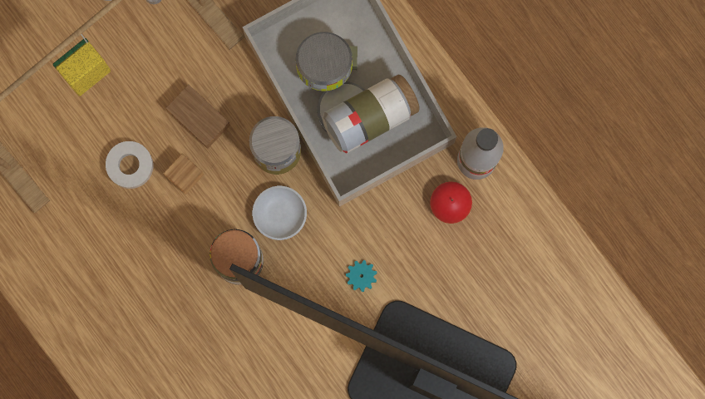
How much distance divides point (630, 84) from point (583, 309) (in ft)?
3.166

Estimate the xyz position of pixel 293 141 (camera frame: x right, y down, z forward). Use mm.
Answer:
(-87, -85, 2845)

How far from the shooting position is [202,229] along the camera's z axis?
294.1 cm

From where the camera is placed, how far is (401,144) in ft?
9.690

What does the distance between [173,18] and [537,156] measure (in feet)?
3.401

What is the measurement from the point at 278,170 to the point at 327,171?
0.278 ft

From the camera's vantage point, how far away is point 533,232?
2942 millimetres

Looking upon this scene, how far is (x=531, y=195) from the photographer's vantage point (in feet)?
9.672

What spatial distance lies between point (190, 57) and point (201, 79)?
0.038 metres

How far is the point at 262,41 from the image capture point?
9.746ft

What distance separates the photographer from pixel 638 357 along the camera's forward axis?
2921 mm

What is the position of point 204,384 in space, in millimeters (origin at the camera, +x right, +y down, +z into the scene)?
(-222, 278, 2915)

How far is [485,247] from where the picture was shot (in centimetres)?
293.9

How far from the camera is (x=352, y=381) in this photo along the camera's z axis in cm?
290.6
